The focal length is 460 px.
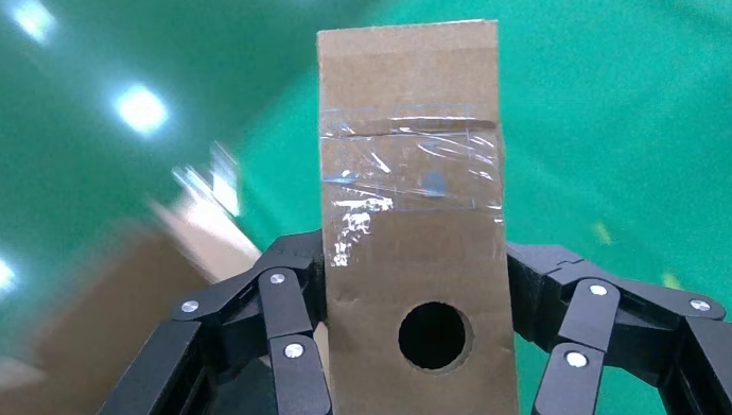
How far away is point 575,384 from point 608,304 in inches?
1.14

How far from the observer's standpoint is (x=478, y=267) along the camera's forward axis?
125mm

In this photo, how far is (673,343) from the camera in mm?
101

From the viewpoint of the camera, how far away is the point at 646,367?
0.107 m

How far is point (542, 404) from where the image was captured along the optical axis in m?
0.077

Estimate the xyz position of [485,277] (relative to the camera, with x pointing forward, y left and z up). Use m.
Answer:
(0.125, -0.032, -0.019)

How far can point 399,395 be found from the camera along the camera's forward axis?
12.5 cm

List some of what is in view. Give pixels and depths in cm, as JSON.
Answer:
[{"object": "box", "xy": [413, 269], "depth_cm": 12.6}]

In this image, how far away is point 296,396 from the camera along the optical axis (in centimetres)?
8.1

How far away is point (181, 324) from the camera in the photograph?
100 mm

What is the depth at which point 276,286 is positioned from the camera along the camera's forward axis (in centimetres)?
11.2

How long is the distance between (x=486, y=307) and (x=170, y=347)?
79 millimetres

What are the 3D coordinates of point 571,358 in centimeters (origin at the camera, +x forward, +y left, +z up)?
(8.7, -3.9, -2.9)
